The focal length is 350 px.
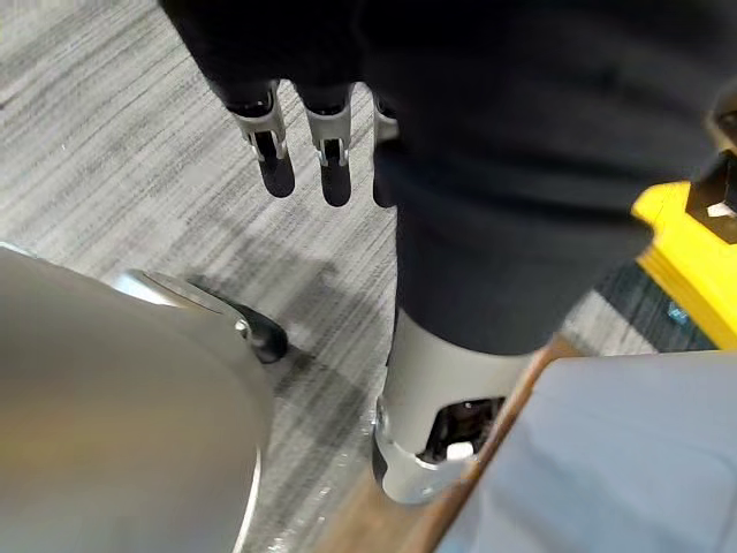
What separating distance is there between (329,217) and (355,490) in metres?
0.434

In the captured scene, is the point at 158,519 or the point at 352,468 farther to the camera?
the point at 352,468

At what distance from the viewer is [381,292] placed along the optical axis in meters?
0.589

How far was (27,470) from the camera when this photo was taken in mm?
108

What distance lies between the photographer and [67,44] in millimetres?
554

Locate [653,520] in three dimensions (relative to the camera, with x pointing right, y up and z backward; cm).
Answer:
(21.3, -18.1, -26.9)

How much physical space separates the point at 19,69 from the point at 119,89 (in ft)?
0.491

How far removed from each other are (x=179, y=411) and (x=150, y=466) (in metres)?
0.026

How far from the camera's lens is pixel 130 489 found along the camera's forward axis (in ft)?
0.452

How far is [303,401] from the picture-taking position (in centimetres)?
53.0

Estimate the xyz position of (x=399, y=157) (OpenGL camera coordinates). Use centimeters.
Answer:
(0.4, 2.7, -7.2)

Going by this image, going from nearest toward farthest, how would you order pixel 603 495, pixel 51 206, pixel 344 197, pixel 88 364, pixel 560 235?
1. pixel 560 235
2. pixel 88 364
3. pixel 344 197
4. pixel 603 495
5. pixel 51 206

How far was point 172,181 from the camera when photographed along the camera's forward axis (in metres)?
0.547

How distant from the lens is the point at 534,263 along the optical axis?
6.8 cm

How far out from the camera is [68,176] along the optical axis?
0.522 m

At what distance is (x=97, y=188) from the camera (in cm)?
52.7

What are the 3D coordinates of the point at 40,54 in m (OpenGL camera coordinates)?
(-0.538, 0.369, -0.542)

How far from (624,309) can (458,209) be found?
0.776 metres

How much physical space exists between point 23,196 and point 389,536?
0.739 metres

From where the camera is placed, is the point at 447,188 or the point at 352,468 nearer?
the point at 447,188

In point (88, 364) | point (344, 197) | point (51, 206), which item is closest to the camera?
point (88, 364)

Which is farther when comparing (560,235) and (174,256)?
(174,256)

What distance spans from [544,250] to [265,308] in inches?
20.29
